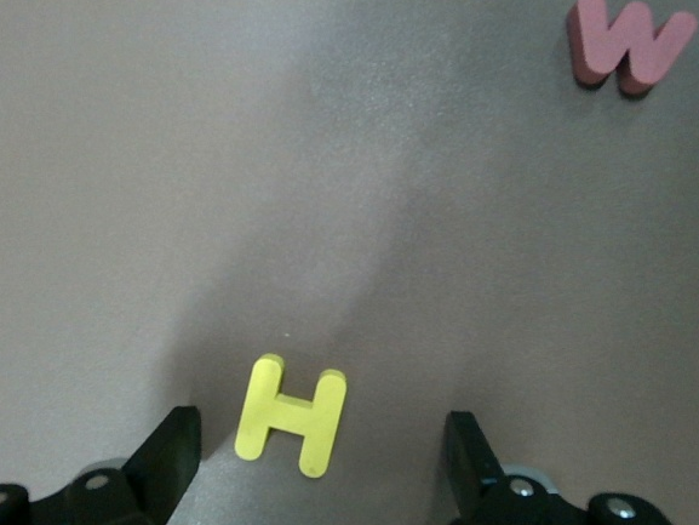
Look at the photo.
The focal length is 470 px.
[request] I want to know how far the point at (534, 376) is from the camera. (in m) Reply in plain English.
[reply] The picture puts the point at (534, 376) at a depth of 0.147 m.
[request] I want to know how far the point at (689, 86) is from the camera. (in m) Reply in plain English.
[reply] The picture puts the point at (689, 86) at a depth of 0.145 m.
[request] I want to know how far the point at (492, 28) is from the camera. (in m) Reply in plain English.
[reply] The picture puts the point at (492, 28) at a depth of 0.148 m.
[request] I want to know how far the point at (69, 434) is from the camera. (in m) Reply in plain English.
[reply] The picture puts the point at (69, 434) at a depth of 0.154 m.
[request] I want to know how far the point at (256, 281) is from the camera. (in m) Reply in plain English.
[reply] The picture puts the point at (256, 281) at a depth of 0.151 m.
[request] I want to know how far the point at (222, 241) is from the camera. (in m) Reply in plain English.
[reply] The picture puts the point at (222, 241) at a depth of 0.152 m.
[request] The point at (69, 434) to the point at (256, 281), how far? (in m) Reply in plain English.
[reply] The point at (69, 434) and the point at (256, 281) are 0.080 m apart.
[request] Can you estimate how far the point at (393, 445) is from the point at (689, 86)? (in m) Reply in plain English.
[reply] The distance from the point at (689, 86) to the point at (393, 445) is 0.147 m.
